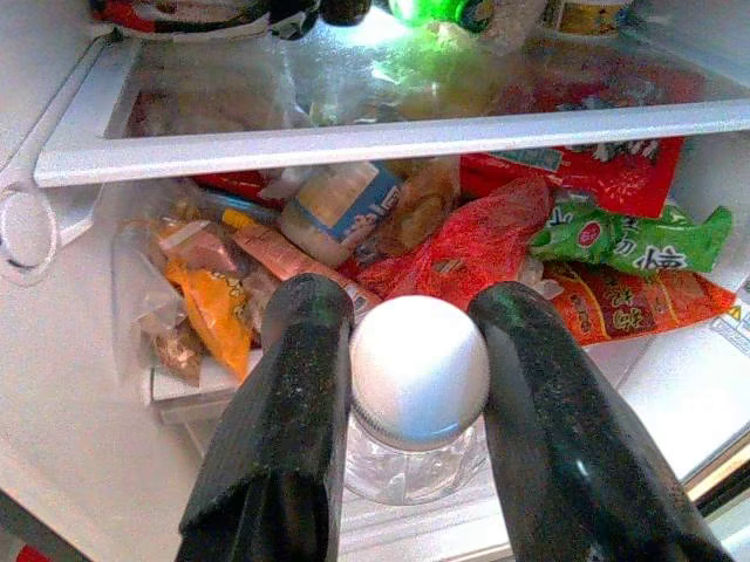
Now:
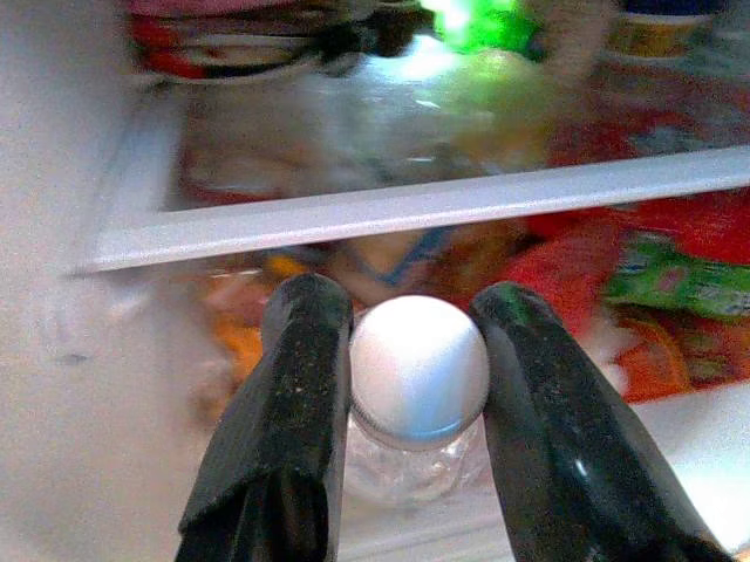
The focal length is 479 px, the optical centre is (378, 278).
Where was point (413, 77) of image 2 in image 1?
[362, 44]
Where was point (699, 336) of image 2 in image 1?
[616, 289]
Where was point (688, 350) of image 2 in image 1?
[606, 303]
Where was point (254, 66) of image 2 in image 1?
[207, 24]
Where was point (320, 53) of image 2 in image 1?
[271, 14]
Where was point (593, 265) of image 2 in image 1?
[521, 219]
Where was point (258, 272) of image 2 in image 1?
[211, 223]
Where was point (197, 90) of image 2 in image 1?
[151, 46]
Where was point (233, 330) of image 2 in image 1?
[182, 270]
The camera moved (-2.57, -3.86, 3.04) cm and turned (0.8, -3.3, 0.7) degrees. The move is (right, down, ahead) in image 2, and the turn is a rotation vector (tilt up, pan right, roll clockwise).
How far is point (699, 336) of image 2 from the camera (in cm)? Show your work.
Same point in image 1: (616, 289)
Lens distortion: small
Without the rotation = (616, 289) rotated by (-0.8, 3.3, -0.7) degrees = (652, 293)
Disparity in x = 652 - 699 = -47 px
Pixels from centre = 652 - 378 = 274 px
Depth = (focal length · move right - pixels from centre · move ahead) / disparity = (479 · (-2.57) - 274 · 3.04) / (-47) = (-1231.03 - 832.96) / (-47) = -2063.99 / (-47) = 43.9 cm
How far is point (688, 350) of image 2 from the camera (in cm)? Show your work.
Same point in image 1: (606, 303)
Lens distortion: small
Without the rotation = (606, 303) rotated by (-0.8, 3.3, -0.7) degrees = (641, 308)
Disparity in x = 641 - 688 = -47 px
Pixels from centre = 641 - 378 = 263 px
Depth = (focal length · move right - pixels from centre · move ahead) / disparity = (479 · (-2.57) - 263 · 3.04) / (-47) = (-1231.03 - 799.52) / (-47) = -2030.55 / (-47) = 43.2 cm
